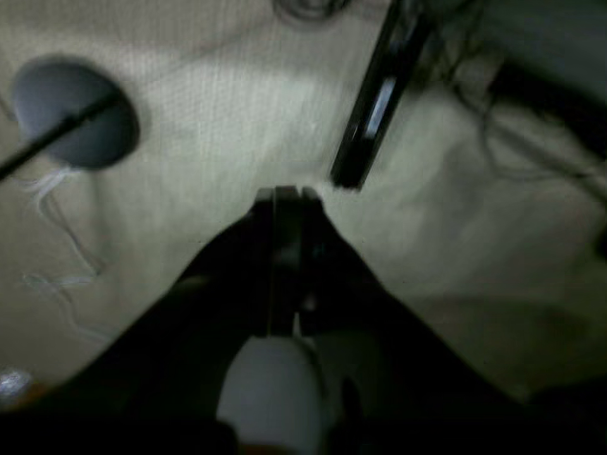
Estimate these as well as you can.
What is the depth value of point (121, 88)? 23.8 cm.
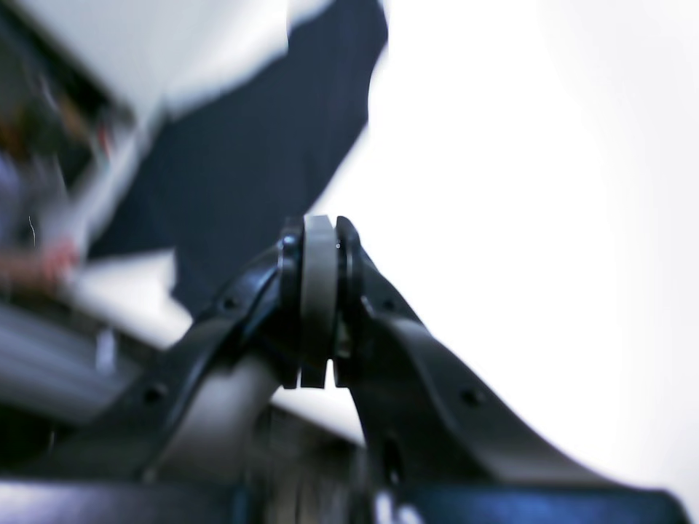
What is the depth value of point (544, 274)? 27.1 cm.
